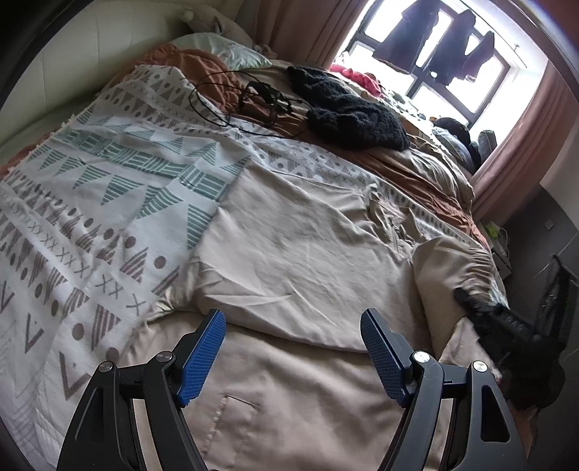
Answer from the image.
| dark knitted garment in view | yes |
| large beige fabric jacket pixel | (300, 250) |
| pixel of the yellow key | yellow key not found |
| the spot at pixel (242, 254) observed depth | 0.26 m |
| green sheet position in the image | no green sheet in view |
